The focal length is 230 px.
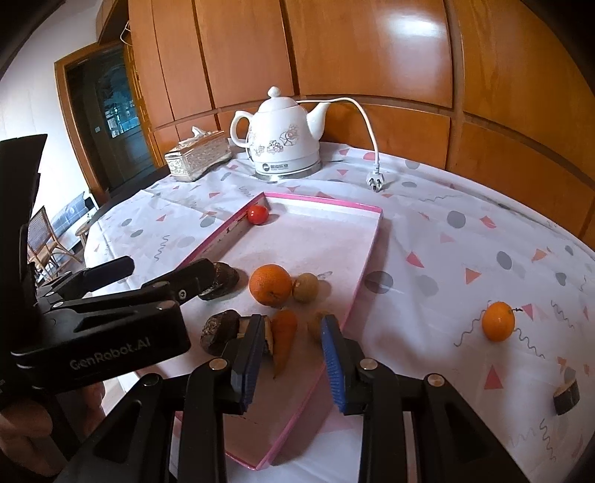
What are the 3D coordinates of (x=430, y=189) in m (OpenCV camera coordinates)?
(0.259, -0.131, 0.360)

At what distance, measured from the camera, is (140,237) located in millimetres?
380

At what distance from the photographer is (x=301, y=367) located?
172mm

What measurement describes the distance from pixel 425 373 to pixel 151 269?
362mm

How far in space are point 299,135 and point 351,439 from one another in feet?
1.515

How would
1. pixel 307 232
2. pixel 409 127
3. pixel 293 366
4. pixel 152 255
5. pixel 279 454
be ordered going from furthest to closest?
pixel 409 127
pixel 152 255
pixel 307 232
pixel 293 366
pixel 279 454

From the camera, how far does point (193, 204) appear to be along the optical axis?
1.443ft

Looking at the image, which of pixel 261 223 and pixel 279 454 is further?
pixel 261 223

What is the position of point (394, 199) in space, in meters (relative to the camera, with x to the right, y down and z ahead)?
(0.159, -0.094, 0.324)

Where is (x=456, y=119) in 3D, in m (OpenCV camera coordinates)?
(0.321, -0.274, 0.295)

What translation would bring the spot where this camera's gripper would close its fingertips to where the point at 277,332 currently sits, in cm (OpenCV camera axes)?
(-1.3, 2.3, 5.0)

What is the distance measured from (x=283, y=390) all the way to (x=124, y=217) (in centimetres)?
58.5

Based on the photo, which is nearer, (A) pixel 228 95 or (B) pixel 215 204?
(B) pixel 215 204

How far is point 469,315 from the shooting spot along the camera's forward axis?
183mm

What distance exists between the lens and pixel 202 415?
0.052 m

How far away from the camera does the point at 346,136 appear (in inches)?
18.88

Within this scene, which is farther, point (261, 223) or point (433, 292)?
point (261, 223)

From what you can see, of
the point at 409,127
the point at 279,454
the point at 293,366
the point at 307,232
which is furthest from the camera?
the point at 409,127

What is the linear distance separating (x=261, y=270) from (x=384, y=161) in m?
0.370

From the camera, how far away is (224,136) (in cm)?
58.5

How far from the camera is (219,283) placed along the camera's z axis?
224 millimetres

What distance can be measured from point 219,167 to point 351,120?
0.378 meters

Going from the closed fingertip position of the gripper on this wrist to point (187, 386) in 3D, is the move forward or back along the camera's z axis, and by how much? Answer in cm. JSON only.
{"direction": "back", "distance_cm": 6.6}

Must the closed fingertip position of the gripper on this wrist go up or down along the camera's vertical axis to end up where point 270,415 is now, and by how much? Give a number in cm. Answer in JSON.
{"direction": "down", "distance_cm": 8.2}

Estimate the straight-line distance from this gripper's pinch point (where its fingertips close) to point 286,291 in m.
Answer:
0.076

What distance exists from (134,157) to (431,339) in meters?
4.650

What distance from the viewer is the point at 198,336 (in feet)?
0.671
